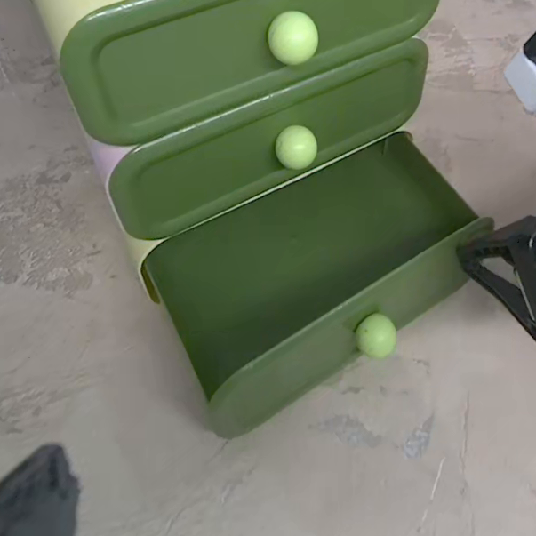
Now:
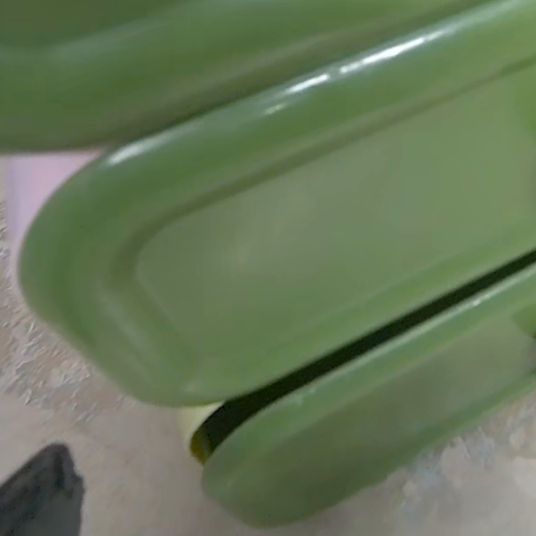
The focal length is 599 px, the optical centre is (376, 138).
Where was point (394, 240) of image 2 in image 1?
[219, 177]
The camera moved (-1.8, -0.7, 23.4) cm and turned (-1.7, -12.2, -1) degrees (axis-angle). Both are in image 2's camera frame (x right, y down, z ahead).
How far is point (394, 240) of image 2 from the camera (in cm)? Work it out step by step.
Match in image 1: (219, 177)
Lens distortion: small, but non-square pixels can throw off triangulation
Depth ≈ 10.2 cm
